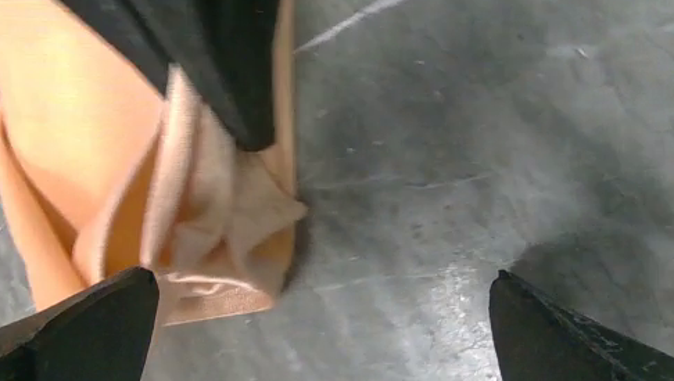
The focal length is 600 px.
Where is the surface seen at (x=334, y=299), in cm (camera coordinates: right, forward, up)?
(-0.1, 18.0, -3.3)

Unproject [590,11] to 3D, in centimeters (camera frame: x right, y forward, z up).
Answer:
(5.7, 13.5, 4.0)

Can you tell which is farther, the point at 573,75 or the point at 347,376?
the point at 347,376

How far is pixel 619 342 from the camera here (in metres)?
0.094

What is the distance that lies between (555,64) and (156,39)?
0.093 metres

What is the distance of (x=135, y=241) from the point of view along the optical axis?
0.176 metres

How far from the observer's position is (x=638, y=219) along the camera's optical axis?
13.6 cm

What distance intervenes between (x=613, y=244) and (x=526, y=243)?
0.020 m

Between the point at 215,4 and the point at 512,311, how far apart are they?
0.093m

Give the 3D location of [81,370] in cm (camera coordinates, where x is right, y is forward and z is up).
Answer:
(-4.6, 10.7, -3.2)

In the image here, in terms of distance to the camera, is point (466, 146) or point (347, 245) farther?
point (347, 245)

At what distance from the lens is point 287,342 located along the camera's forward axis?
0.191 metres

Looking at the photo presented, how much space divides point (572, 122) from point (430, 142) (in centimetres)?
3.5

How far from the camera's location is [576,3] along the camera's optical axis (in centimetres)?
13.6

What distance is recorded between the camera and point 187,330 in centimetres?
21.1

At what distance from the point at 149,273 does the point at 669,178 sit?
0.401 feet

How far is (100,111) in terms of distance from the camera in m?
0.195

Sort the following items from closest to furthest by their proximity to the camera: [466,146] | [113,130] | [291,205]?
1. [466,146]
2. [291,205]
3. [113,130]

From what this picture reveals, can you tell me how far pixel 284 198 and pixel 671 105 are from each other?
101 mm

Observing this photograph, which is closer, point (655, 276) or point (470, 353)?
point (655, 276)

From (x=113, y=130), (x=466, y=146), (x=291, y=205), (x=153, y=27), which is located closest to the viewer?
(x=153, y=27)

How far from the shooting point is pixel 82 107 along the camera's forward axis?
0.196 m

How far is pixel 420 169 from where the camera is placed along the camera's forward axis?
0.160m
